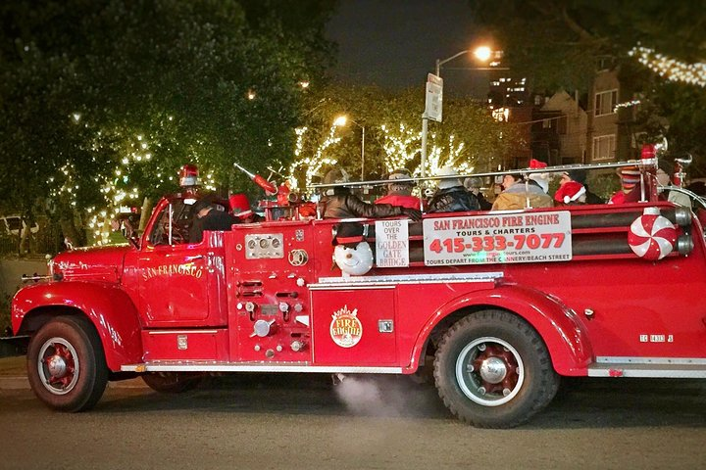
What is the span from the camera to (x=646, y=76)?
266 inches

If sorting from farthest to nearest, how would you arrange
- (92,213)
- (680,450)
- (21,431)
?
(92,213) → (21,431) → (680,450)

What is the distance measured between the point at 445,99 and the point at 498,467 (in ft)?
107

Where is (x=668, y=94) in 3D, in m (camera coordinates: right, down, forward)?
(2.46, -1.10, 6.79)

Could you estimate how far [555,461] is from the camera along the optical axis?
631cm

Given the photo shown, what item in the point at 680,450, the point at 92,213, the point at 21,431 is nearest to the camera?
the point at 680,450

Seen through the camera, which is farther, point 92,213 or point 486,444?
point 92,213

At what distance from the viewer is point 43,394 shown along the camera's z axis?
29.3ft

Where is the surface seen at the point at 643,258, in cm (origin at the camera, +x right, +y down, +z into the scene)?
(233, 18, 696)

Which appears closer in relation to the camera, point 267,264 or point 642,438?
point 642,438

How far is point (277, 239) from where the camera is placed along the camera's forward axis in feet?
27.1

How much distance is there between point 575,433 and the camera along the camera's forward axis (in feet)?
23.8

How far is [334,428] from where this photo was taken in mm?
7789

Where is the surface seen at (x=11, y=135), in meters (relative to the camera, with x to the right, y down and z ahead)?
(-3.07, -0.90, 7.82)

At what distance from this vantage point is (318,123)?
32.7m

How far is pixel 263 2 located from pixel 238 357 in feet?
10.9

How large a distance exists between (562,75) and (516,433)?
2.95 metres

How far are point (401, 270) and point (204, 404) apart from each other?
2.92m

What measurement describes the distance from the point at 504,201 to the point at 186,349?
3.40 meters

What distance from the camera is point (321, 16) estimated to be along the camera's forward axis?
25.8ft

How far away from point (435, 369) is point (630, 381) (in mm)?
3201

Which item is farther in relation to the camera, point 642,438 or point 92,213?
point 92,213

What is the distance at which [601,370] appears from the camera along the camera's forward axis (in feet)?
22.6
